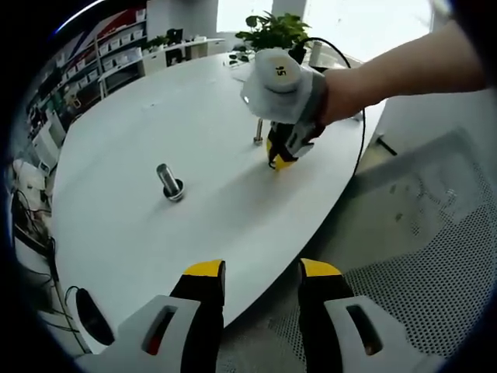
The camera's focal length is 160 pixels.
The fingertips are 0.095m off the work surface.
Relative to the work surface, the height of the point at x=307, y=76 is 0.186m.
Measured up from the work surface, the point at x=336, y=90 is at 0.176m.
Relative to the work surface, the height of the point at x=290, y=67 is 0.196m.
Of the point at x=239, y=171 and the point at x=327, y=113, the point at x=327, y=113 is higher.
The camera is 0.226m above the work surface.
